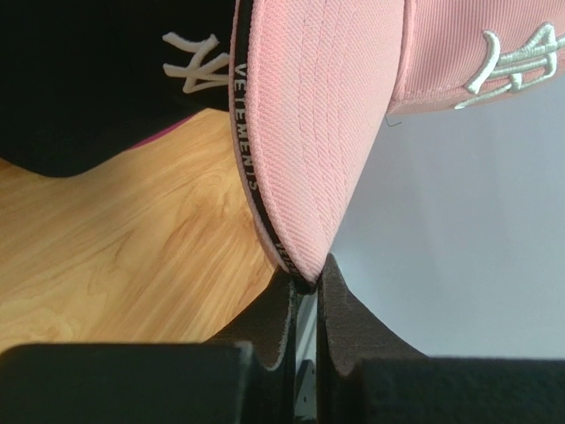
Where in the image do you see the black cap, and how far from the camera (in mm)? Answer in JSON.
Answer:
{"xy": [52, 57], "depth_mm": 181}

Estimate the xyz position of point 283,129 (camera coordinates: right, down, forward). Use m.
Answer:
(0.000, -0.018, 0.096)

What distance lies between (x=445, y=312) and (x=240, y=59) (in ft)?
2.152

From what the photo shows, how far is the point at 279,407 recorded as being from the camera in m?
0.050

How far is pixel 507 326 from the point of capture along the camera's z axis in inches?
25.50

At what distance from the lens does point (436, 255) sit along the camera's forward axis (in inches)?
24.81

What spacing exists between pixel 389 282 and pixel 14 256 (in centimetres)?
54.4

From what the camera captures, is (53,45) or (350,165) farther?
(53,45)

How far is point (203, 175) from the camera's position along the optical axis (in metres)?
0.388

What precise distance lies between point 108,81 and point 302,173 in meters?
0.126

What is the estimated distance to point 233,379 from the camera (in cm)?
3.3

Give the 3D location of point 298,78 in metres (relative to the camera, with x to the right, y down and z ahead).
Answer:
(0.004, -0.029, 0.096)

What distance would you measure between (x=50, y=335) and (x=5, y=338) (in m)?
0.023

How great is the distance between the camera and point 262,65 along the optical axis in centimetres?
8.9

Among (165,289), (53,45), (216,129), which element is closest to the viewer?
(53,45)

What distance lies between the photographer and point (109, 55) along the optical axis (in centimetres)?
18.2

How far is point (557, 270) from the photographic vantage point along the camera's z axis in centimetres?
59.2

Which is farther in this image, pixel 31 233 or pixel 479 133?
pixel 479 133
